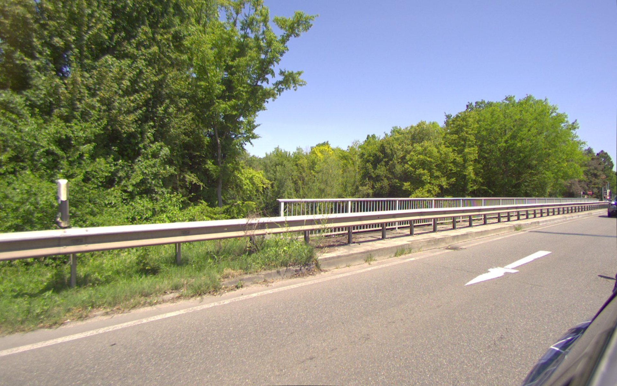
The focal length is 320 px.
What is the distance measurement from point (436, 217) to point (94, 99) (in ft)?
31.3

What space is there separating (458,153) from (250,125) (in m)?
32.0

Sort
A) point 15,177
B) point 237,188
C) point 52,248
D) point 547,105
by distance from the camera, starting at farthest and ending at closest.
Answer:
point 547,105
point 237,188
point 15,177
point 52,248

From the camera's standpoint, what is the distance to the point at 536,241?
393 inches

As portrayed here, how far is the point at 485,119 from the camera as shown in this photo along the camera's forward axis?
42.7 meters

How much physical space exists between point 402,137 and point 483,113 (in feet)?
35.3

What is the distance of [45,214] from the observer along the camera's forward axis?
5.77 m

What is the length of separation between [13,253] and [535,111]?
49242 millimetres

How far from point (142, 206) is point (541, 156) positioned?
44.9 metres

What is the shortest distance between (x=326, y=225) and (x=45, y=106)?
6.27 metres

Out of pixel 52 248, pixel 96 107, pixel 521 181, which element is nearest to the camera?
pixel 52 248

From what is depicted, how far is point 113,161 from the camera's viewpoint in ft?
25.8

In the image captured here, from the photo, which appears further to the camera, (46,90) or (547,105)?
(547,105)

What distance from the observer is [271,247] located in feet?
135

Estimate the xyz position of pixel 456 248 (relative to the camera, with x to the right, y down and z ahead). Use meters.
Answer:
(4.11, 1.53, 8.60)

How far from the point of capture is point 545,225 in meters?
14.5

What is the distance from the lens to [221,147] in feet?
49.6

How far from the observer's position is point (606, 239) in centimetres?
1014

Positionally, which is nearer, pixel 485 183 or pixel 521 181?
pixel 521 181

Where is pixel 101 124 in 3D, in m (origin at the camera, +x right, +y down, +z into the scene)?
(-4.80, -1.46, 7.52)

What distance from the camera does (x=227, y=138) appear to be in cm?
1555

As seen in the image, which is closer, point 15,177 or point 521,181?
point 15,177

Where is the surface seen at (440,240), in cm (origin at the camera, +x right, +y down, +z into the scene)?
(381, 137, 891)
